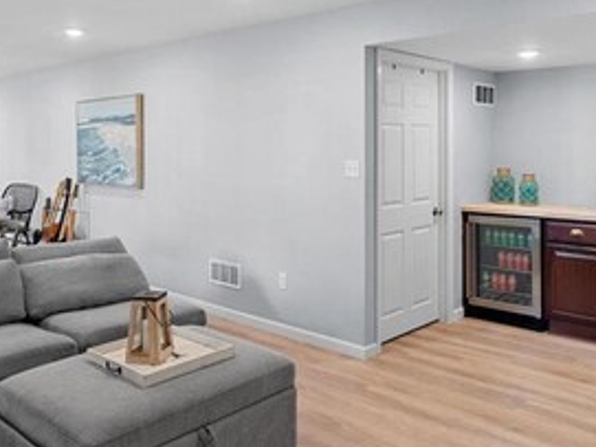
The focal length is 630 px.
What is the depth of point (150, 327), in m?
2.631
